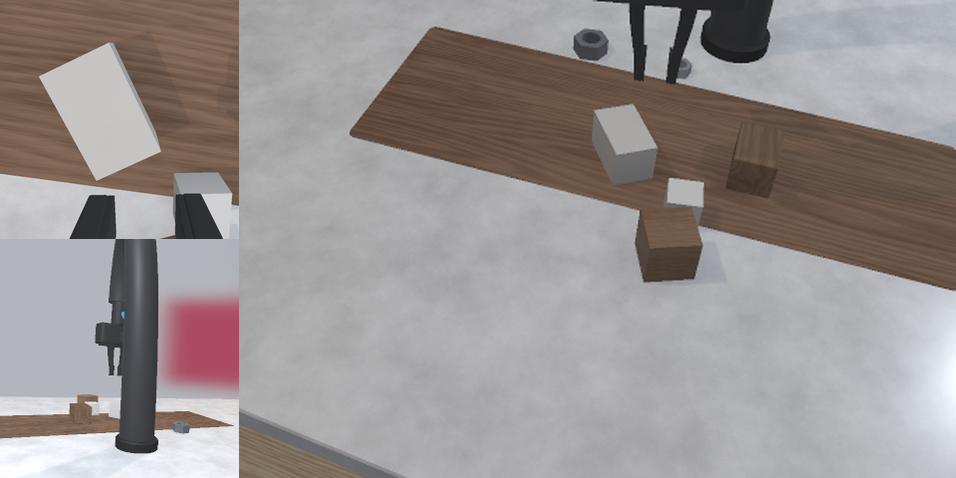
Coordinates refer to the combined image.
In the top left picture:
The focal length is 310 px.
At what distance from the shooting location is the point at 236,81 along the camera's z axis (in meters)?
0.23

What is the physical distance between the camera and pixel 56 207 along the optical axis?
25.7 cm

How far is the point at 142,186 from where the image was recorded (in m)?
0.25

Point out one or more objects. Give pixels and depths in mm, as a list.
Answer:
- block (102, 111): 190 mm

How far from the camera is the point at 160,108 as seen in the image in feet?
0.77

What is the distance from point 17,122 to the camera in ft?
0.79

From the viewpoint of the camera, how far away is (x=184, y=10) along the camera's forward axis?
0.709ft

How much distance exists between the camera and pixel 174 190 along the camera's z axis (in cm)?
24.6

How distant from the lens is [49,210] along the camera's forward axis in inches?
10.16
